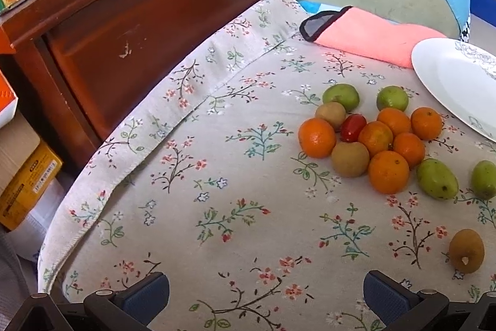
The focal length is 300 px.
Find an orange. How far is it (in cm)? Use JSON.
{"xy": [388, 169], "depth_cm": 20.6}
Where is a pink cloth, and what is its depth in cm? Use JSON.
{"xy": [361, 33], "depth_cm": 32.7}
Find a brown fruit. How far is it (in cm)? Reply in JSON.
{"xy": [466, 249], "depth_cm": 17.0}
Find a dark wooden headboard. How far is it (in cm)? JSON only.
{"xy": [86, 46], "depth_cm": 20.4}
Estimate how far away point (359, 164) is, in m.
0.219
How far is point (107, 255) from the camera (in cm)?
21.2
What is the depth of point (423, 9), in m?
0.383
